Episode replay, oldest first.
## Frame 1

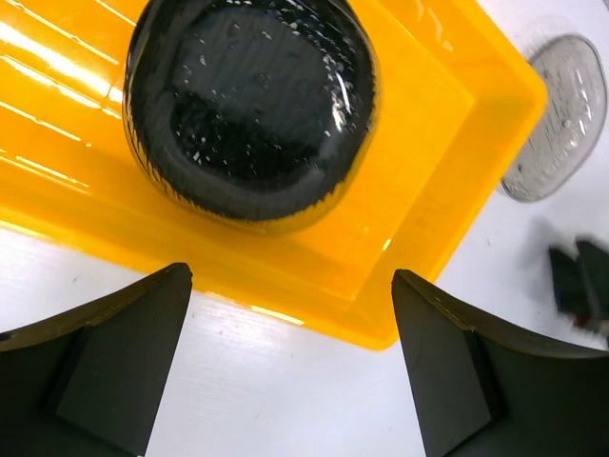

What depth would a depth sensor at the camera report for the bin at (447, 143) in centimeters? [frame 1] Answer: Depth: 33.5 centimeters.
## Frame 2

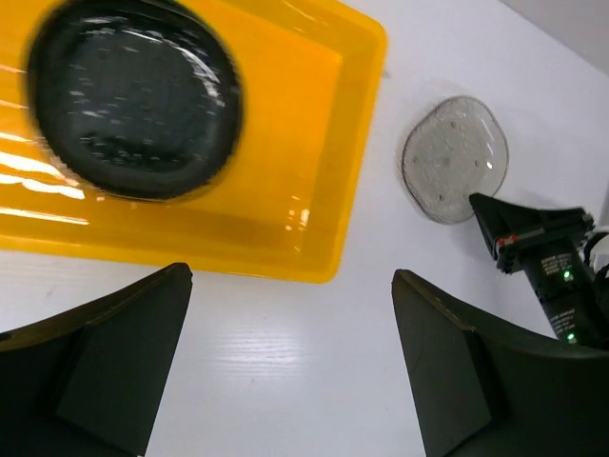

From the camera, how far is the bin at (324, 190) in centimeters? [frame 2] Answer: Roughly 38.3 centimeters from the viewpoint.
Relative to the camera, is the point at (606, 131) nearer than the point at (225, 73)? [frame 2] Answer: No
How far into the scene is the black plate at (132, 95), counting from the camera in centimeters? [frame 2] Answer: Around 27.3 centimeters.
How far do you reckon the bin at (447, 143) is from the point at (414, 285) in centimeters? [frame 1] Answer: Best guess: 25.4 centimeters.
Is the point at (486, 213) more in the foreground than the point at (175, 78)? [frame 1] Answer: No
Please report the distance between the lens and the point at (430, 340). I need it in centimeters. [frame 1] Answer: Roughly 10.3 centimeters from the viewpoint.
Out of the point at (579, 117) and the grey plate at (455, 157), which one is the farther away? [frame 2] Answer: The farther one is the point at (579, 117).
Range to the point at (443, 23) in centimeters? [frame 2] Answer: Estimated at 44.2 centimeters.
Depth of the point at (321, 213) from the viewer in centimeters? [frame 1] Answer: I'd say 27.0 centimeters.
